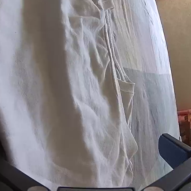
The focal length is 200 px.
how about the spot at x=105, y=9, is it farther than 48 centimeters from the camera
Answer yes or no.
no
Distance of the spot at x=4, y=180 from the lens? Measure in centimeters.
approx. 6.4 centimeters
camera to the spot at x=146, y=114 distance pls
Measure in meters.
approx. 0.428 meters
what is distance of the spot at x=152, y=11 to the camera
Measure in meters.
approx. 0.842 meters
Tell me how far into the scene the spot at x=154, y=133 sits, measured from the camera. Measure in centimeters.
approx. 49.4 centimeters
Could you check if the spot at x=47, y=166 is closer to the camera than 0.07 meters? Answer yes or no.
no
